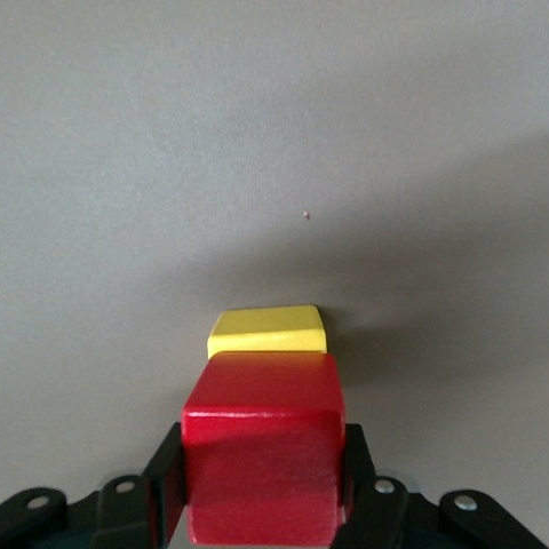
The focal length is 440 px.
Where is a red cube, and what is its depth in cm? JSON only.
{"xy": [263, 420], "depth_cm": 13.3}
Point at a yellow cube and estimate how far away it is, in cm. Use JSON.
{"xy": [276, 328], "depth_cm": 19.1}
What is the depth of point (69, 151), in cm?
20.4
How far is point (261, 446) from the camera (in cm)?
13.5
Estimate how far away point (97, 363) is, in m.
0.223
